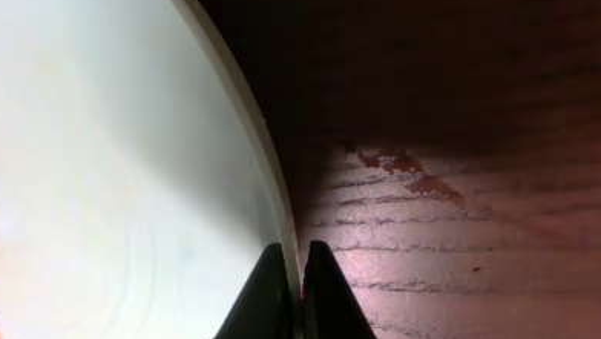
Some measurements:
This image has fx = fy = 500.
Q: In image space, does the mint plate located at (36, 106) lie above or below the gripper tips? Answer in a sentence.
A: The mint plate located at (36, 106) appears above the gripper tips in the camera image.
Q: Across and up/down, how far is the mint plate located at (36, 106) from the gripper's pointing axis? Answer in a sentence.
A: The sideways and vertical offset from the gripper's axis to the mint plate located at (36, 106) is 0.057 m left and 0.024 m up.
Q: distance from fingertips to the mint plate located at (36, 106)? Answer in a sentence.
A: The straight-line distance between the gripper tips and the mint plate located at (36, 106) is 0.068 m.
